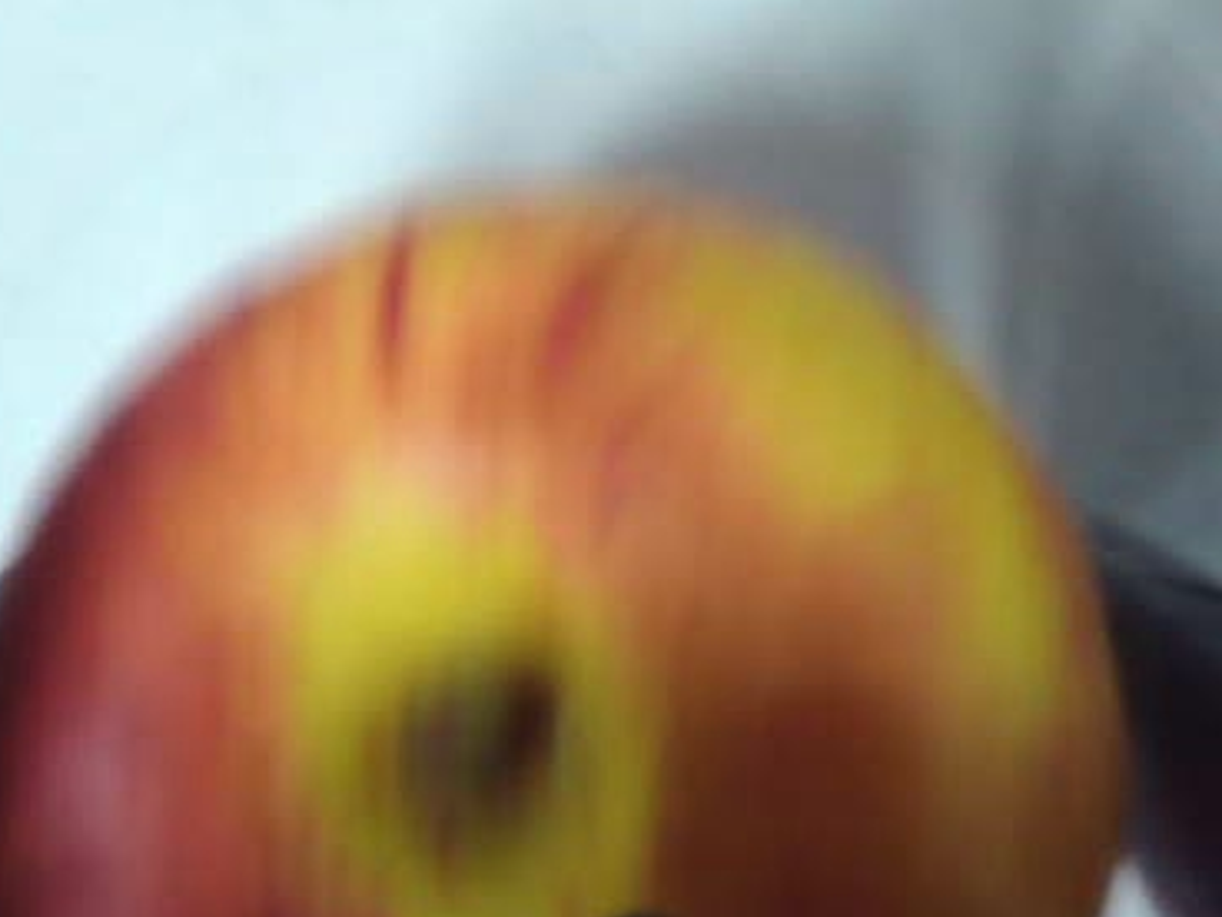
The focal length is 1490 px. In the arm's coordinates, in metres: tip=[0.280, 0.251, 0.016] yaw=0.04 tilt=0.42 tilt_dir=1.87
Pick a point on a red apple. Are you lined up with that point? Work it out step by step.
Red apple: pixel (539, 659)
Spot straight below the gripper: (612, 544)
Gap right in the picture ≈ 0.002 m
Gap up in the picture ≈ 0.003 m
Picture right, in the arm's axes = (cos(yaw), sin(yaw)) = (cos(0.04), sin(0.04)) = (0.999, 0.040)
Picture up, in the arm's axes = (-sin(yaw), cos(yaw)) = (-0.040, 0.999)
Move = gap right * picture right + gap up * picture up = 0.002 * (0.999, 0.040) + 0.003 * (-0.040, 0.999) = (0.002, 0.003) m
Target = tip + move = (0.280, 0.251) + (0.002, 0.003) = (0.282, 0.254) m
Distance to move = sqrt(0.002^2 + 0.003^2) = 0.004 m
Lined up (within 0.02 m)? 0.004 < 0.02, so yes
